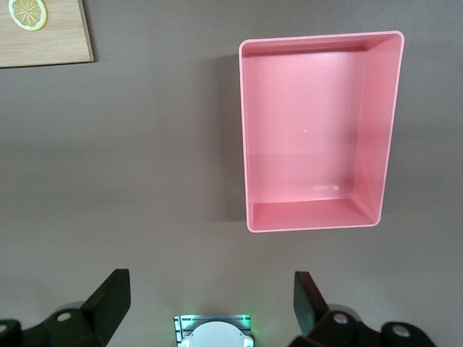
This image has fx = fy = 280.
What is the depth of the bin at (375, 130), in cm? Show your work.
True size: about 25.8 cm
Edge pixels: (243, 135), (392, 128)
Size in pixels = sqrt((392 - 243)^2 + (135 - 128)^2) = 149 px
Distance = focal length * true size / size in pixels = 280 * 25.8 / 149 = 48.5 cm
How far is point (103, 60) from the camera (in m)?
0.505
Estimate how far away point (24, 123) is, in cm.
54.4
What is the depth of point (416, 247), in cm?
63.6
